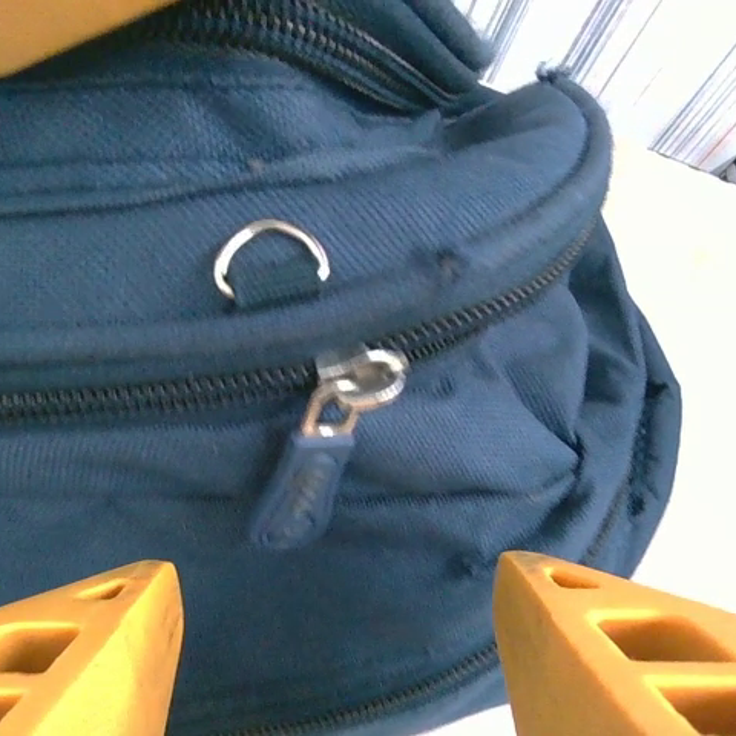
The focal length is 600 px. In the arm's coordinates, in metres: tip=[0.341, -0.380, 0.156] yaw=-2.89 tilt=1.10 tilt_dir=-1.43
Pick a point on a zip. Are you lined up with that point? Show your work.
Zip: at (296, 31)
Where the gripper would land, going straight down: (312, 607)
Offset right in the image ≈ -0.018 m
Offset up in the image ≈ 0.046 m
Image right, in the arm's axes = (cos(yaw), sin(yaw)) = (cos(-2.89), sin(-2.89)) = (-0.969, -0.249)
Image up, in the arm's axes = (-sin(yaw), cos(yaw)) = (0.249, -0.969)
Move = offset right × image right + offset up × image up = -0.018 × (-0.969, -0.249) + 0.046 × (0.249, -0.969) = (0.029, -0.040) m
Target = tip + move = (0.341, -0.380) + (0.029, -0.040) = (0.370, -0.420) m
Distance to move = √(0.029² + (-0.040)²) = 0.049 m
Lined up (within 0.02 m)? 0.049 ≥ 0.02, so no
